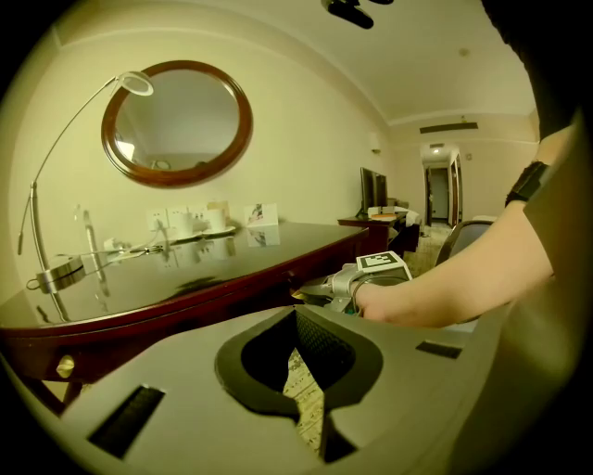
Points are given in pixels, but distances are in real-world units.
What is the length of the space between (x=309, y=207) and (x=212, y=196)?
654 mm

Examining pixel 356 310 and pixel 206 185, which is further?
pixel 206 185

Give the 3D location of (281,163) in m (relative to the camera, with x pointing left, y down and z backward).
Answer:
(0.076, -0.466, -0.848)

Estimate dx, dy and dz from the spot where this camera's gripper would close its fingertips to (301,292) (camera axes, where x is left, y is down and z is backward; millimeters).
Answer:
(-8, 55, -146)

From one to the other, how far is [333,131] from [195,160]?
124.1 centimetres

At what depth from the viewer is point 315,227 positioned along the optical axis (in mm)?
540

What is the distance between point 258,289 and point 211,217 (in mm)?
481

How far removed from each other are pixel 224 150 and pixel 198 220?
1.245ft

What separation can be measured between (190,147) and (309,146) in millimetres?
816

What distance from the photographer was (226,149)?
0.625m

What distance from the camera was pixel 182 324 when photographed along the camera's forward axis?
13.4 centimetres

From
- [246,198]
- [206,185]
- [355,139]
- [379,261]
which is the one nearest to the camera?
[379,261]

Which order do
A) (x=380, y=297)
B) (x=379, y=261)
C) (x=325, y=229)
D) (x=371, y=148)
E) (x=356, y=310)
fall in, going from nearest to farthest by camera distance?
(x=380, y=297) < (x=356, y=310) < (x=379, y=261) < (x=325, y=229) < (x=371, y=148)

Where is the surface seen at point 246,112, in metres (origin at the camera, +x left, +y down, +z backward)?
(0.278, -0.728, -0.650)

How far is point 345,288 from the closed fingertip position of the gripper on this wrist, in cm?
9.4

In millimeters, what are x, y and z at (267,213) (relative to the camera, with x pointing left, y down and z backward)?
(131, -112, -705)

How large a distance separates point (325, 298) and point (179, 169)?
0.761m

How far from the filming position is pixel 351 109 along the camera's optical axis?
4.497 feet

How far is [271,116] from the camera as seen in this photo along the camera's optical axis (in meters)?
0.764

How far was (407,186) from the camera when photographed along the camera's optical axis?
2575 millimetres

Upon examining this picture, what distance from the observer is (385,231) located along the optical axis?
3.164 ft

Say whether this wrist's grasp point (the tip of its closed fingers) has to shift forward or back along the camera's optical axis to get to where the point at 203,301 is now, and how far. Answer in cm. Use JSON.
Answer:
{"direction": "forward", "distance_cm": 3.7}

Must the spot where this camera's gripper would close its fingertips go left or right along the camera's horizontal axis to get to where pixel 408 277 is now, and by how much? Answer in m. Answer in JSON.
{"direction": "right", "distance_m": 0.155}

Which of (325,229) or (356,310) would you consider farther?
(325,229)

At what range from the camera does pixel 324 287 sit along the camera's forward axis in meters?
0.227

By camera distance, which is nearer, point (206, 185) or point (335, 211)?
point (206, 185)

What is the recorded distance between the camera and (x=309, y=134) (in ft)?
3.185
